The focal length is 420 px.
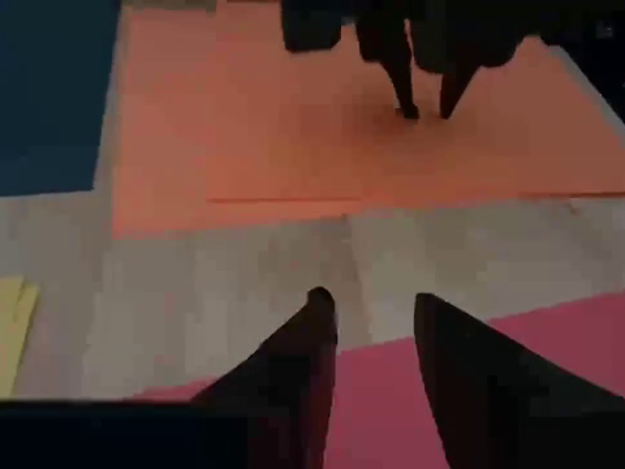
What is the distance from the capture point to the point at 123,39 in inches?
13.62

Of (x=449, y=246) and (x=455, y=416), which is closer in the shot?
(x=455, y=416)

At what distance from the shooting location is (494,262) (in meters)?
0.244

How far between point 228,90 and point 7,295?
0.640ft

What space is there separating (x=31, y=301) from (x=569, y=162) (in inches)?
13.81

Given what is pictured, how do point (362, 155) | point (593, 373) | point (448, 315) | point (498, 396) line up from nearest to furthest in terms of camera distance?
point (498, 396) → point (448, 315) → point (593, 373) → point (362, 155)

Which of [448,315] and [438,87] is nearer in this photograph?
[448,315]

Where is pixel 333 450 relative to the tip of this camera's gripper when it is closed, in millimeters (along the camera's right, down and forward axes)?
(-7, 71, 68)

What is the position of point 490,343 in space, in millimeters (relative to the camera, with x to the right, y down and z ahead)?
(32, 20, 74)

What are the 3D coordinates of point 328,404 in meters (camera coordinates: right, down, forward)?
(0.003, 0.035, 0.086)

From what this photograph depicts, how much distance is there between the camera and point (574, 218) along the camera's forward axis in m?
0.270

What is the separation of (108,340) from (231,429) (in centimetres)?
19.0

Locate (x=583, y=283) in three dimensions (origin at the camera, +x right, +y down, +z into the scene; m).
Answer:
(0.161, 0.029, 0.240)

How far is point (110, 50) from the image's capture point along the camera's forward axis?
33.5 centimetres

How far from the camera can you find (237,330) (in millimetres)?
208

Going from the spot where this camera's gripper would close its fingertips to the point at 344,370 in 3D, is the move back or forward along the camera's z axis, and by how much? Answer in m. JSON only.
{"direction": "forward", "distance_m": 0.089}

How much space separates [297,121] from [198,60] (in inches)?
4.05

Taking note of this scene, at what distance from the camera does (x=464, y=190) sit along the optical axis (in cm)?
27.7

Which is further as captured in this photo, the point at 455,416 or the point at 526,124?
the point at 526,124

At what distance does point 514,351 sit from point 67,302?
20.7 centimetres

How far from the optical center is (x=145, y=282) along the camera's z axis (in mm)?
219

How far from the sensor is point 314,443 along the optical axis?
68 mm

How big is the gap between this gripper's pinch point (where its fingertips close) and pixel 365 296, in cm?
11.7

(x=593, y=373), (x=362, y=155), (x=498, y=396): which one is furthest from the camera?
(x=362, y=155)

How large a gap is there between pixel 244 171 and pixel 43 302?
130 millimetres

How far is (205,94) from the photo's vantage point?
314 mm

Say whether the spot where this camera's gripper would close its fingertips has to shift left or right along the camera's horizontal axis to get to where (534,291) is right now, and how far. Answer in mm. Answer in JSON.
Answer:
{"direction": "right", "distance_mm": 112}
